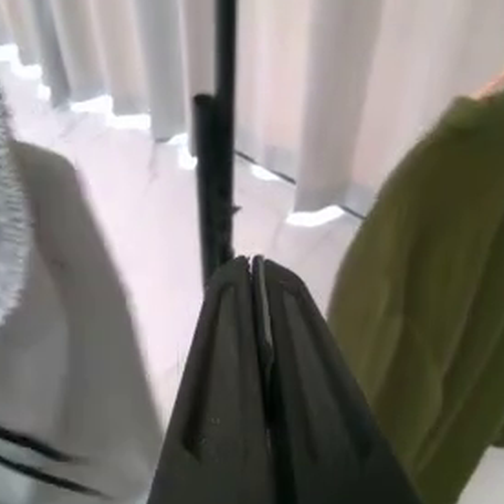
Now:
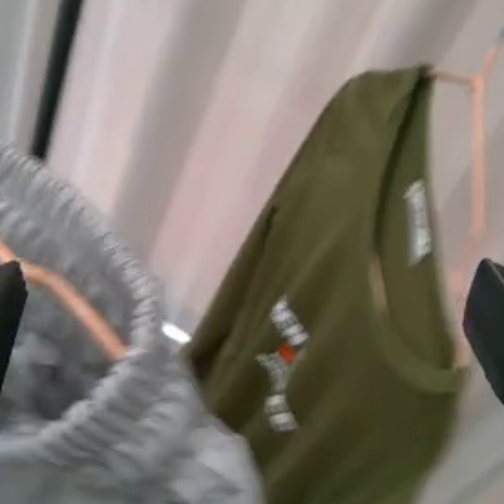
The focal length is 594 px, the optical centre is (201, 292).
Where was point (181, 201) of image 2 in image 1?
[377, 101]
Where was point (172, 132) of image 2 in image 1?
[352, 27]
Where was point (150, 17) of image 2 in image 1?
out of view
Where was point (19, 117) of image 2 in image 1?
[190, 63]
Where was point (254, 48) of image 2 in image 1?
out of view
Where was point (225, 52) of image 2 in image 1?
out of view
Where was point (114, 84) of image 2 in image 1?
out of view
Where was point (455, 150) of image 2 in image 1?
out of view
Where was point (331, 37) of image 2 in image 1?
out of view
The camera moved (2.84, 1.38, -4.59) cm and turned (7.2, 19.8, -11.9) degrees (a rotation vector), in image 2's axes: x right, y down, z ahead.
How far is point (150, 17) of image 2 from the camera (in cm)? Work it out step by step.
In image 1: out of view, so can't triangulate
Estimated depth ≈ 128.4 cm
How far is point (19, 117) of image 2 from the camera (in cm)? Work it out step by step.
In image 1: (190, 63)
Lens distortion: small
With the camera's turn undone = (190, 63) rotated by (-7.2, -19.8, 11.9) degrees = (23, 117)
Shift in x = 23 - 19 = 4 px, too small to triangulate
Estimated depth ≈ 159.0 cm
